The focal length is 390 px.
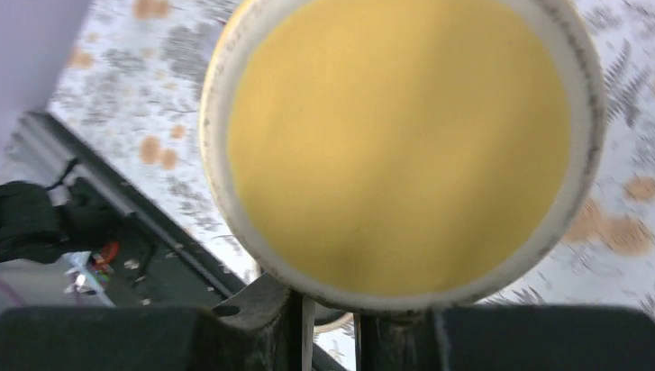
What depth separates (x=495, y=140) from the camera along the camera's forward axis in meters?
0.07

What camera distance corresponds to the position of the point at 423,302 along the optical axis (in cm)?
7.9

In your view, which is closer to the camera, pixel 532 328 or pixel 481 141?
pixel 532 328

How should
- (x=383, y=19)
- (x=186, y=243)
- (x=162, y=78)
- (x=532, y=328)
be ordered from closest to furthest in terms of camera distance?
1. (x=532, y=328)
2. (x=383, y=19)
3. (x=186, y=243)
4. (x=162, y=78)

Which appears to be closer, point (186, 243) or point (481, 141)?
point (481, 141)

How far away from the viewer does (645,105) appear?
301 mm

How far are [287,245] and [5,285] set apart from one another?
811 millimetres

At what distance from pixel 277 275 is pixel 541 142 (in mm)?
58

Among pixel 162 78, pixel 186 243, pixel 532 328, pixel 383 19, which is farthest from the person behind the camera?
pixel 162 78

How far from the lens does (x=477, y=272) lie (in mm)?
79

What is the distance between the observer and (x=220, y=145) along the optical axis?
0.249 ft

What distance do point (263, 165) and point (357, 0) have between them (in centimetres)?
3.4

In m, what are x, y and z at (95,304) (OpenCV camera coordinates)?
(-0.332, 0.171, 0.559)

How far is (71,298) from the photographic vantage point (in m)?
0.58

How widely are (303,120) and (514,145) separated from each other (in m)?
0.04

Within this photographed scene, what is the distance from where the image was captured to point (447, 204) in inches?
2.97

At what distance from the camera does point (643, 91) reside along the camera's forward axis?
30.2 cm

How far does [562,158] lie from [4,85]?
837 millimetres

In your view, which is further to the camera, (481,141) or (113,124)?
(113,124)

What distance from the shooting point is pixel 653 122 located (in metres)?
0.30

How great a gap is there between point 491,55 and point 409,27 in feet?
0.05

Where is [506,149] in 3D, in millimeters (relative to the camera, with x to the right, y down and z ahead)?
(33, -7, 72)

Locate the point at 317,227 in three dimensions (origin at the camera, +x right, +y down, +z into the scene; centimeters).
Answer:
(-0.2, 0.8, 7.8)
